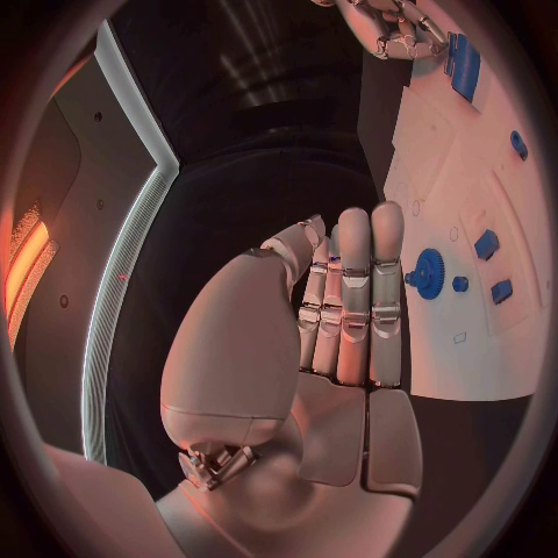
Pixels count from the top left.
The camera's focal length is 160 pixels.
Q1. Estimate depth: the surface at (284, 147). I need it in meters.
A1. Around 0.906 m

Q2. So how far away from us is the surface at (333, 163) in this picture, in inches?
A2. Around 28.7 in

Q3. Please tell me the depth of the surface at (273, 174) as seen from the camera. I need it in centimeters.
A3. Around 80.8 cm

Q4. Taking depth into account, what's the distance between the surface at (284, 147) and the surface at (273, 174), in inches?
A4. Around 10.3 in

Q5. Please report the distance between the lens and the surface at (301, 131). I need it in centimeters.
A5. Around 94.3 cm

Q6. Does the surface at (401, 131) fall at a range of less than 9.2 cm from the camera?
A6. No

